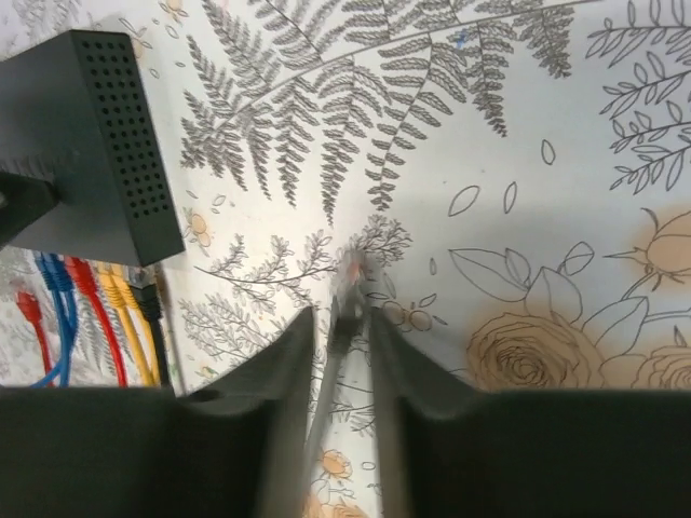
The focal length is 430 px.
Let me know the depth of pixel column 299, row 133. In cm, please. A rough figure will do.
15 centimeters from the camera.

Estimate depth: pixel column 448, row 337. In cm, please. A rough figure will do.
Somewhere near 14 centimeters.

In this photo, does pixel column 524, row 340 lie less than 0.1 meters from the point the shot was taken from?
no

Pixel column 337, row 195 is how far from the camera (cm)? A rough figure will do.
Maybe 15 centimeters.

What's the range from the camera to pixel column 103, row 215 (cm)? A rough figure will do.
The depth is 20 centimeters.

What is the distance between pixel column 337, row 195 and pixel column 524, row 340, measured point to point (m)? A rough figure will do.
0.08 meters or so.

